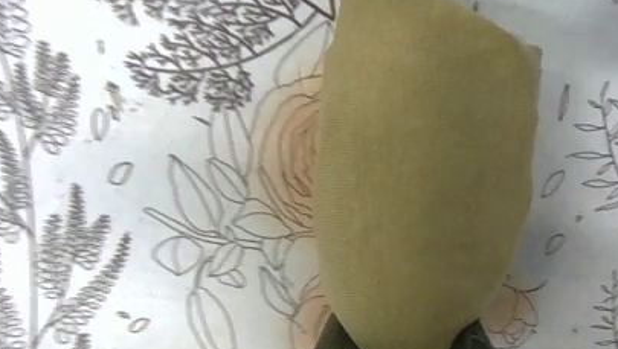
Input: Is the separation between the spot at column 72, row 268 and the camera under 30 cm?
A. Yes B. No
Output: A
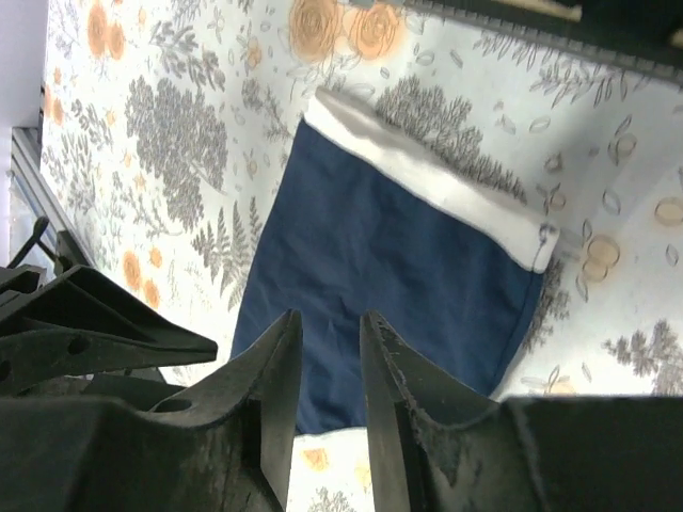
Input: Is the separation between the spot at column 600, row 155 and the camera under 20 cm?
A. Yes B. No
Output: A
